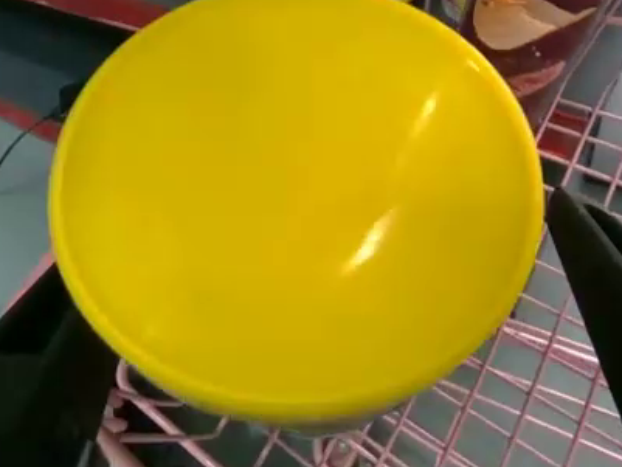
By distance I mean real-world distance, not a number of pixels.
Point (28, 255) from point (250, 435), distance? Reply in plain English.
The straight-line distance between point (28, 255) and point (250, 435) is 62.7 cm.
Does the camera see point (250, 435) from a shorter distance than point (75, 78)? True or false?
True.
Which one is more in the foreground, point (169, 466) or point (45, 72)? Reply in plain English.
Comparing how far point (169, 466) and point (45, 72) are from the camera, the nearer is point (169, 466).
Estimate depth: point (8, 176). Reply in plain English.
In this image, the depth of point (8, 176) is roughly 117.8 cm.
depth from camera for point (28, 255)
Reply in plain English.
Looking through the camera, point (28, 255) is about 108.5 cm away.
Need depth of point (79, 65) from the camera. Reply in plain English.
The distance from the camera to point (79, 65) comes out to 111.6 cm.
